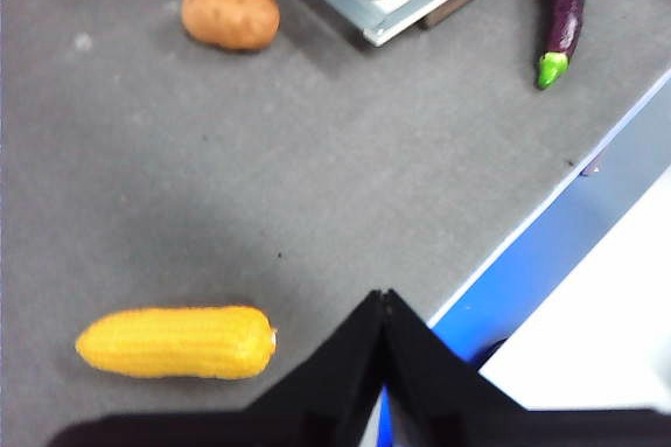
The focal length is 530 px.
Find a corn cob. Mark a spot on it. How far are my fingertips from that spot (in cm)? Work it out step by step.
Where the fingertips would meet: at (386, 327), depth ≈ 12.3 cm
Corn cob: at (179, 341), depth ≈ 35.0 cm
Forward = object depth − fingertip depth = 35.0 − 12.3 = 22.7 cm
Right of the fingertips ≈ -13.5 cm
Down from the fingertips ≈ 6.3 cm
Straight-line distance = √(forward² + right² + down²) = √(22.7² + (-13.5)² + 6.3²) = 27.2 cm
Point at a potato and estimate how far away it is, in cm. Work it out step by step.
Position in the image: (231, 14)
Opposite edges: (182, 0), (278, 27)
Span in the image = √((278 − 182)² + (27 − 0)²) = 100 px
True span ≈ 9.0 cm
Distance = focal length × true span / span in the image = 530 × 9.0 / 100 = 47.7 cm
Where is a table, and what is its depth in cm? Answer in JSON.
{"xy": [293, 142], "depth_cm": 47.6}
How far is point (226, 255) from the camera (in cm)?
42.5
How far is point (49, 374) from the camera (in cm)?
38.0
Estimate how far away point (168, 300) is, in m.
0.407
